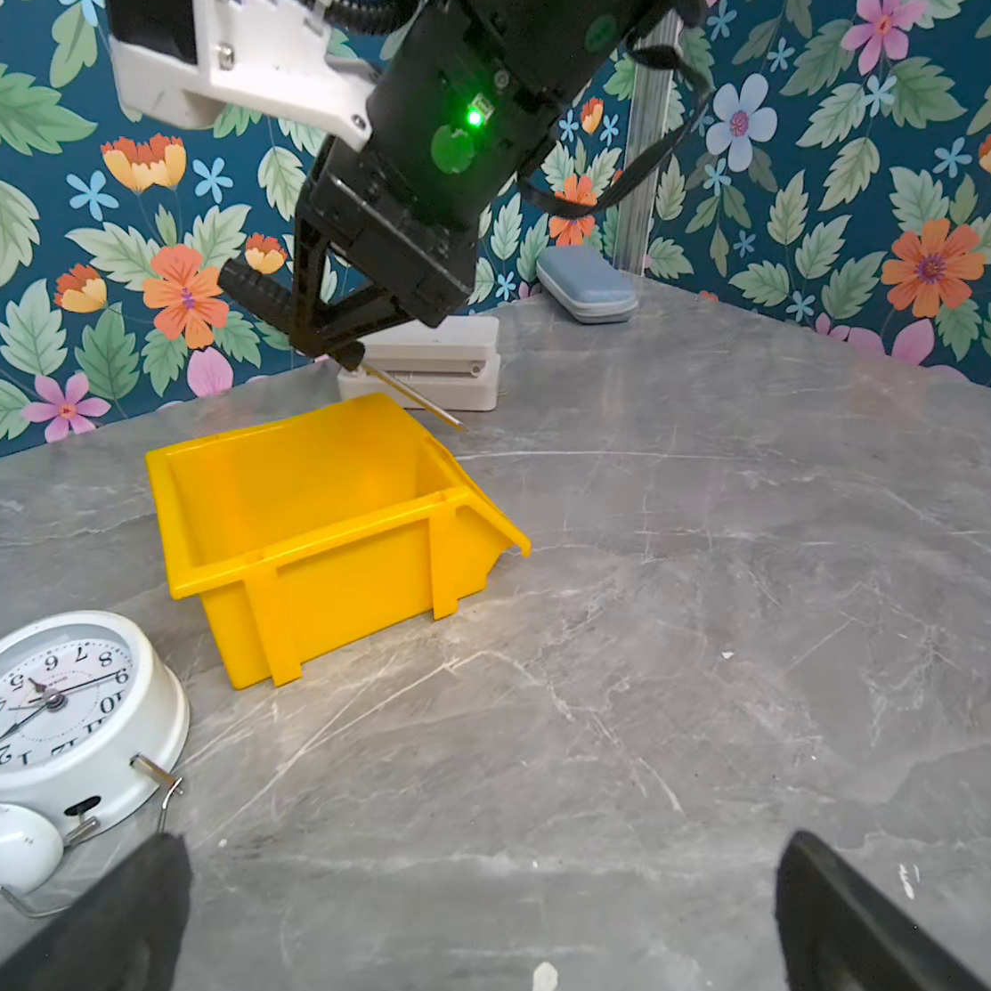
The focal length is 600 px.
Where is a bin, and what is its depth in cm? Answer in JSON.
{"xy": [280, 562], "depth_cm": 27.2}
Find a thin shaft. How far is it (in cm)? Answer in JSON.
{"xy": [458, 425], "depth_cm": 51.3}
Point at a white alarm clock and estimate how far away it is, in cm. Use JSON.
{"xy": [60, 722], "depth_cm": 24.5}
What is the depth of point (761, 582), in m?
0.37
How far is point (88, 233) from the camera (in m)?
0.49
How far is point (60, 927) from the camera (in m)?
0.07
